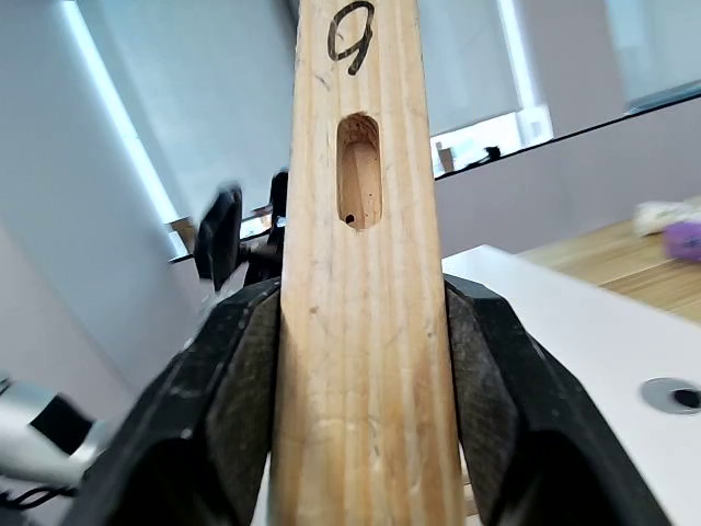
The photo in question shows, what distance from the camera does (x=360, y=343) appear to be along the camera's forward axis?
7.7 centimetres

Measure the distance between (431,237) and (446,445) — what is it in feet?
0.16

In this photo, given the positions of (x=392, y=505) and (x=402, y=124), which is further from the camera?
(x=402, y=124)

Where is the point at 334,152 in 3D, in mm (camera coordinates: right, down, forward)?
(-6, -35, 93)

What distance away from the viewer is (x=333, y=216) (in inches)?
3.45

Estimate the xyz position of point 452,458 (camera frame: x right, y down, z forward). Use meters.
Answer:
(0.020, 0.038, 0.069)

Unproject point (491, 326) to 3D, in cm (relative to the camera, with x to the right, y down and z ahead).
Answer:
(2.6, 1.0, 6.4)

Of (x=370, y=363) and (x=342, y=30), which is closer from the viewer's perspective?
(x=370, y=363)

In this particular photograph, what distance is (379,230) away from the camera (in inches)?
3.40

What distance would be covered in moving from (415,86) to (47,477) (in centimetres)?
42.0

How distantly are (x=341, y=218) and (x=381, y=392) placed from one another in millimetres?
45

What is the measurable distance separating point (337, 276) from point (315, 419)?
0.03 metres

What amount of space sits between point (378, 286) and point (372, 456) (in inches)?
1.47

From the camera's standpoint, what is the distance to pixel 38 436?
29.2 cm

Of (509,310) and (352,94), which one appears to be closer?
(509,310)

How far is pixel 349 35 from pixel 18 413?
40.7cm

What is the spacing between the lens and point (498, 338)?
6.1 centimetres

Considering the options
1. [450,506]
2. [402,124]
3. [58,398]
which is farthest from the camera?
[58,398]

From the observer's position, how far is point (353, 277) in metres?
0.08

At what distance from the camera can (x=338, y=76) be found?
0.10 meters

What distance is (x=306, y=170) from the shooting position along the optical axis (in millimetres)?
92

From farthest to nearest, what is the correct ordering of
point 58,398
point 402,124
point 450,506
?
point 58,398, point 402,124, point 450,506

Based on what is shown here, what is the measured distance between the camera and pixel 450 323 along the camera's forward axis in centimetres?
7.8
